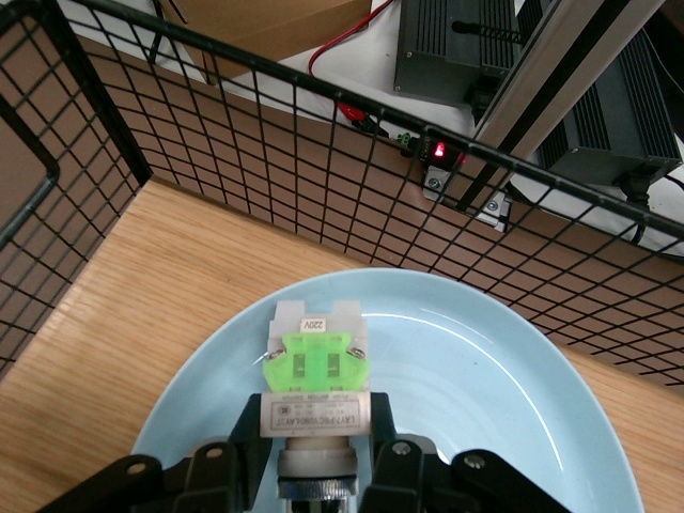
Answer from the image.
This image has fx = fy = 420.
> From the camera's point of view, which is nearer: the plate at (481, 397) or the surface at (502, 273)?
plate at (481, 397)
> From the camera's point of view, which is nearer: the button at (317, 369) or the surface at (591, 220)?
button at (317, 369)
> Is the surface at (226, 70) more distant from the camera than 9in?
yes
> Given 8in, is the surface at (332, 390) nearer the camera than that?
yes
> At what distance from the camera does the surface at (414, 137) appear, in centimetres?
42.4
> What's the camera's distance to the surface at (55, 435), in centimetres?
15.3
